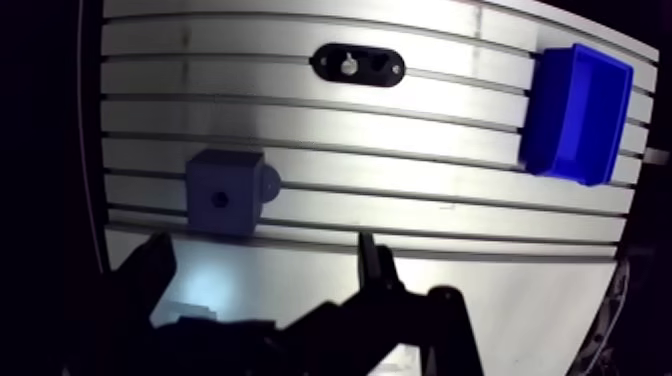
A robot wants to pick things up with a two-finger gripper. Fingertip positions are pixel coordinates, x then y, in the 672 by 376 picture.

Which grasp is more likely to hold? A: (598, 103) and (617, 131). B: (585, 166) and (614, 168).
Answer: A

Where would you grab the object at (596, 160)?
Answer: [[584, 73], [585, 36]]

